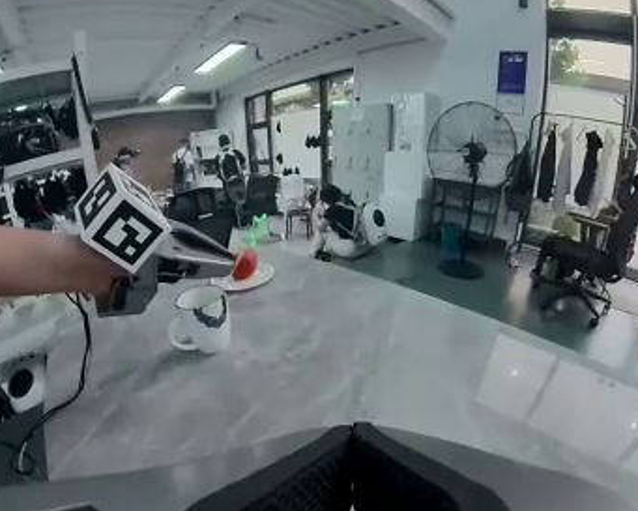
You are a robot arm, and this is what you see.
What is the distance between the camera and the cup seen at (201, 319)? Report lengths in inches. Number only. 15.8
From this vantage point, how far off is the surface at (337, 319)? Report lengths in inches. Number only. 20.2
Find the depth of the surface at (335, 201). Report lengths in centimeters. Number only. 297.0
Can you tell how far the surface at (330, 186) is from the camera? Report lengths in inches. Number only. 118.3
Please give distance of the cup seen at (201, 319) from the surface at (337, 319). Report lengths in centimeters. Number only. 24.0
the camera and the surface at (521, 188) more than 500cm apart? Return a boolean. false
